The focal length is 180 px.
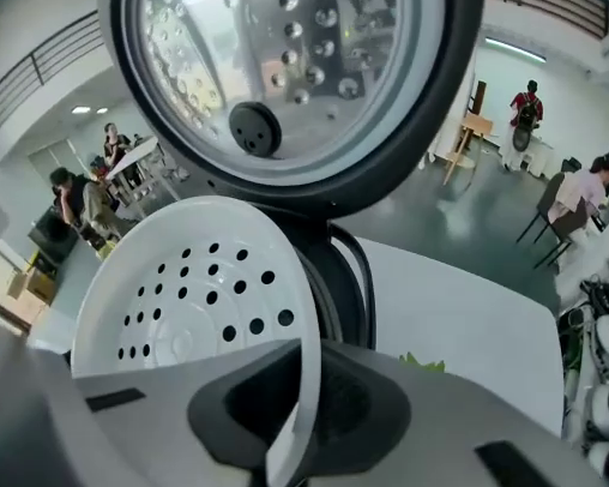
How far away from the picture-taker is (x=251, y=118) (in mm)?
115

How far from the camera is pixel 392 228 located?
1.454 metres

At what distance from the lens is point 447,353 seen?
0.738 feet

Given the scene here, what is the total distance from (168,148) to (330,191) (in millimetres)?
178

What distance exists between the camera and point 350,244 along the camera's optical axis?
0.183 meters

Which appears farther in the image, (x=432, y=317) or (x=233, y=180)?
(x=432, y=317)

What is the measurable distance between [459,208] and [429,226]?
1.798 ft

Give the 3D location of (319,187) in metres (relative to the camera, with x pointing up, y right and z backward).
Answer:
(0.041, 0.011, -0.129)

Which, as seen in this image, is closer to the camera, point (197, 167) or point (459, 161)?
point (197, 167)

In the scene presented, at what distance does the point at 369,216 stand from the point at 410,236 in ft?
1.309

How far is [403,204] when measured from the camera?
1622 millimetres

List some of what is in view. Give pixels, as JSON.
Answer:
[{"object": "lid", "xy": [288, 70]}, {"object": "tray", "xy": [186, 292]}]

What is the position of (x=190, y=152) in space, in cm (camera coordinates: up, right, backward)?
(9.5, -11.9, -16.1)

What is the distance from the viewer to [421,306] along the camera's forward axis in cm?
28.7

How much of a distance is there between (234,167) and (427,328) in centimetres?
37.0

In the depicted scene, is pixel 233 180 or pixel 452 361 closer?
pixel 233 180

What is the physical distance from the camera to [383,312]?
29.2 centimetres

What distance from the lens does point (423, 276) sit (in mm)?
324
